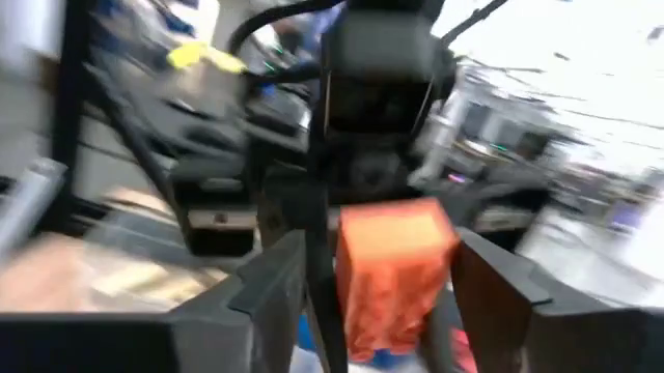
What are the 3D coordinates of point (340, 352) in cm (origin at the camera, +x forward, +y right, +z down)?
(12.8, 0.1, 6.3)

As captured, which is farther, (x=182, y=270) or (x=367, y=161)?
(x=182, y=270)

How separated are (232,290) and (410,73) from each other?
0.112m

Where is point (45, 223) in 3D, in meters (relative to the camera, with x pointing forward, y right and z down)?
(0.455, -0.402, 0.049)

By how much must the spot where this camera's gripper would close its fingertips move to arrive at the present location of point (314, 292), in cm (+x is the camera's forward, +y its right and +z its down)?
(2.4, -2.0, 2.3)

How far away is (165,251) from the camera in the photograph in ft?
1.559

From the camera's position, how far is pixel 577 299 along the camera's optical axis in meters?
0.062

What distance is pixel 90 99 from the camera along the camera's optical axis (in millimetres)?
415

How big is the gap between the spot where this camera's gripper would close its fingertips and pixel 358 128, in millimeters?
71

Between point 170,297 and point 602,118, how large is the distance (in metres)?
3.544

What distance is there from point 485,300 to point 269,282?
0.161 ft

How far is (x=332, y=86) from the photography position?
5.66 inches

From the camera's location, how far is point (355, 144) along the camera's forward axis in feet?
0.555

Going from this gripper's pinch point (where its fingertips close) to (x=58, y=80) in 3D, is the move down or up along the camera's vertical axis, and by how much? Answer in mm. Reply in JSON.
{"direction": "up", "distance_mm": 151}

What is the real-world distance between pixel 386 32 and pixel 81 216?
521 millimetres

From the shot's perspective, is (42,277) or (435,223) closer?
(435,223)

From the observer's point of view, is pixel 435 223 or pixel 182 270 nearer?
pixel 435 223

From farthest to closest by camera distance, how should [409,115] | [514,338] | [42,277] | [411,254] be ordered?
1. [42,277]
2. [409,115]
3. [411,254]
4. [514,338]

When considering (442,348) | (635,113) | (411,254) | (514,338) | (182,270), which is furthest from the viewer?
(635,113)

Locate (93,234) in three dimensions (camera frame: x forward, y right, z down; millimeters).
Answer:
(492, -362, 70)

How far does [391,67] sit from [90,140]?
473mm

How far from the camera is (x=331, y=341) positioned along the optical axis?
12.7 centimetres

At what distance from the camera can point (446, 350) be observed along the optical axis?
4.72 inches

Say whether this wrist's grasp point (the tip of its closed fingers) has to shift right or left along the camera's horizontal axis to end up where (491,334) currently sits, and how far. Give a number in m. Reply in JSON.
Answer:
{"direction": "right", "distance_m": 0.024}

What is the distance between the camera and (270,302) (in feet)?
0.235

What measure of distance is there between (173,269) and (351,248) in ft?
1.538

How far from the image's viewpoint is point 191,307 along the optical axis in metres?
0.062
